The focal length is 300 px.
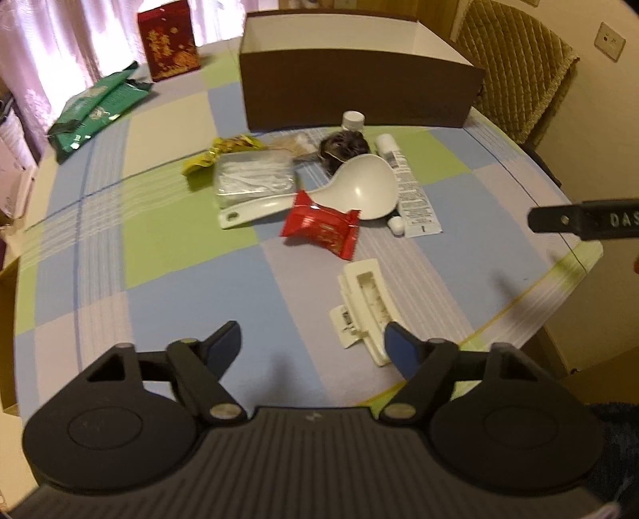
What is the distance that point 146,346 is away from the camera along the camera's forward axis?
0.233 m

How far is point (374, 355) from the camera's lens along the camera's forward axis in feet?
0.757

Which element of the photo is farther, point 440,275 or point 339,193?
point 339,193

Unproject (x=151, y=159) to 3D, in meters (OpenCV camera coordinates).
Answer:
(-0.227, -0.133, 0.360)

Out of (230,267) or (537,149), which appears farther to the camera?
(537,149)

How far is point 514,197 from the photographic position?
1.119ft

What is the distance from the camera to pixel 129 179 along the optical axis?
1.116 ft

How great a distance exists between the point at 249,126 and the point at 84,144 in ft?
1.042

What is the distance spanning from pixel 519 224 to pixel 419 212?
5.92 inches

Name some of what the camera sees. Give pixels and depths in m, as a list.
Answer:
- red carton [168, 40]: 0.413 m
- white plastic case [366, 308]: 0.230 m
- brown box [360, 92]: 0.352 m

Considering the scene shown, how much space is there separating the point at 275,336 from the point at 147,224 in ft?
0.650

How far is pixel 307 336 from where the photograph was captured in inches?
9.67

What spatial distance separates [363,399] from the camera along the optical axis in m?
0.218

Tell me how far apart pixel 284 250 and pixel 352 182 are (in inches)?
4.06

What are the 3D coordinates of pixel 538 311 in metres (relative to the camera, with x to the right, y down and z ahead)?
(0.246, 0.063, 0.253)

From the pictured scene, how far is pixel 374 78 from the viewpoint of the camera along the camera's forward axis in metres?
0.332

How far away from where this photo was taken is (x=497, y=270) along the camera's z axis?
281mm

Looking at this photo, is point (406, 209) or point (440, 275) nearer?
point (440, 275)
